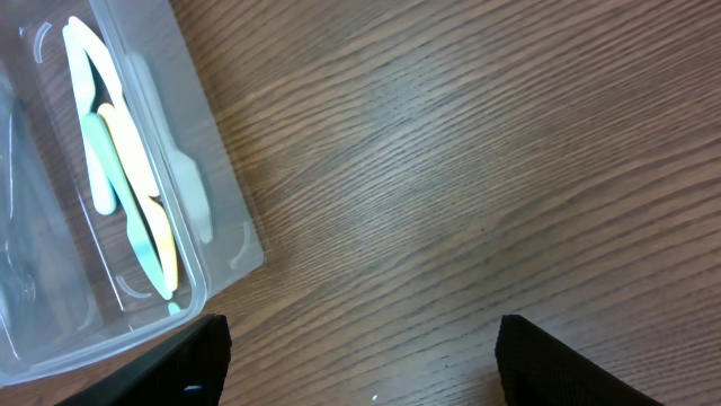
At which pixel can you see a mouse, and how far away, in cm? I can't spot any mouse.
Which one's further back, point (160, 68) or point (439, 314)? Point (160, 68)
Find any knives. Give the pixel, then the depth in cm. (124, 169), 31.8 centimeters
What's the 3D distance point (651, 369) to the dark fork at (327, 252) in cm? This photo doesn't show any dark fork.
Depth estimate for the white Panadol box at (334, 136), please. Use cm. No white Panadol box in view, so I can't say.
